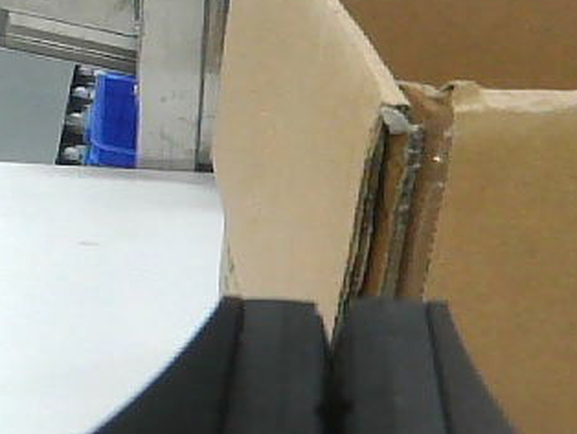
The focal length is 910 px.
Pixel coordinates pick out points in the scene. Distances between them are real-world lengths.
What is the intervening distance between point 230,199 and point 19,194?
1.034 ft

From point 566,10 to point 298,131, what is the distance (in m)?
0.27

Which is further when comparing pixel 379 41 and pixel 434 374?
pixel 379 41

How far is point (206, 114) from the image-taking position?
2.386 ft

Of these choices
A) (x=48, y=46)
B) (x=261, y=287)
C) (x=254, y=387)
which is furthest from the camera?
(x=48, y=46)

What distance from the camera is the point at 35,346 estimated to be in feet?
1.71

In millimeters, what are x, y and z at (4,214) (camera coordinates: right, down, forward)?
(-201, -2, 650)

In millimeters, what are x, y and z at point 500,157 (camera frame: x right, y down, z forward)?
(47, -13, 198)

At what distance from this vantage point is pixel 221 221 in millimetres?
674

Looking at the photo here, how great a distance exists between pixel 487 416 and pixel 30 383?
437 millimetres

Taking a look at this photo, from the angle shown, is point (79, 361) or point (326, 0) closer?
point (326, 0)

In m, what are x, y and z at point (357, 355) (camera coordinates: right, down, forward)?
(0.008, 0.015, 0.100)

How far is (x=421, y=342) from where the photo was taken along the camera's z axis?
104mm

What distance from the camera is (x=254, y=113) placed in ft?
1.19

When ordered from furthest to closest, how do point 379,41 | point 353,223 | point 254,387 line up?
point 379,41 > point 353,223 > point 254,387

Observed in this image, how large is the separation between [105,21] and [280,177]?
0.47 meters

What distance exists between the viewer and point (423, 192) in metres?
0.20

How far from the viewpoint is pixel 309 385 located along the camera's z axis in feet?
0.30

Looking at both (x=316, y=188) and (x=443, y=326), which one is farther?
(x=316, y=188)

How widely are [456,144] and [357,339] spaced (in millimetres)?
100

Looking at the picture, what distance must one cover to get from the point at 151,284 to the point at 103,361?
85mm

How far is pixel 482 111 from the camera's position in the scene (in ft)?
0.63

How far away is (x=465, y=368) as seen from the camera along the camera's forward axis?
99 millimetres
